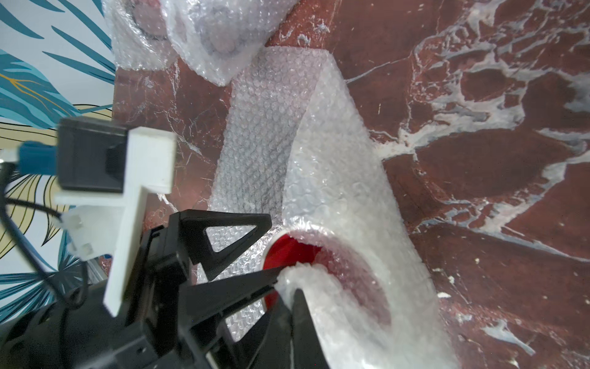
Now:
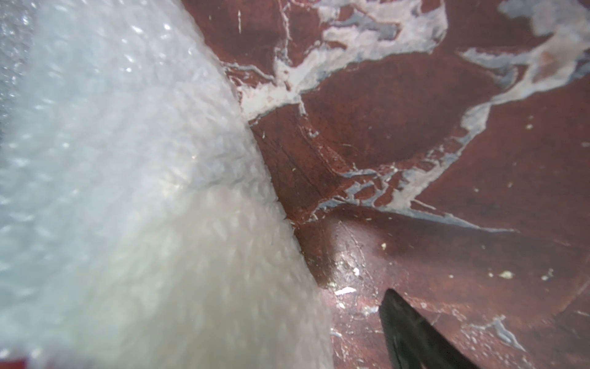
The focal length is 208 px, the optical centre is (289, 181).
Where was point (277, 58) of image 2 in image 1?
[401, 128]
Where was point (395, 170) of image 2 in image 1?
[487, 202]
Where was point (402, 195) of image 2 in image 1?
[493, 222]
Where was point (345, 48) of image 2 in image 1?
[448, 124]
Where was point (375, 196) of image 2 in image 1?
[470, 220]
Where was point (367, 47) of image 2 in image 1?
[464, 124]
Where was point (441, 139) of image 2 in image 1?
[526, 184]
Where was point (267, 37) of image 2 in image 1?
[396, 117]
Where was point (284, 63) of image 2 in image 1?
[405, 131]
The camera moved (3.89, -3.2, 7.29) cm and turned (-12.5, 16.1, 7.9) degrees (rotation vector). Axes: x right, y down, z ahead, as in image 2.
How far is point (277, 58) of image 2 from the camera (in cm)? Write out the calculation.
In image 1: (401, 128)
Lens distortion: small, but non-square pixels can throw off triangulation
Depth ≈ 9.8 cm
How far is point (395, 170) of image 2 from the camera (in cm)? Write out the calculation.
In image 1: (487, 202)
Lens distortion: small
Corrected for the turn = (487, 202) rotated by (12.5, -16.1, -7.9) degrees = (397, 137)
Disparity in y = 137 − 170 = -33 px
Pixels from centre = 137 − 181 = -44 px
Depth = (focal length × move down − pixels from centre × move ahead) ÷ disparity = (208 × (-3.2) − (-44) × 7.29) ÷ (-33) = (-665.6 − (-320.76)) ÷ (-33) = -344.84 ÷ (-33) = 10.4 cm
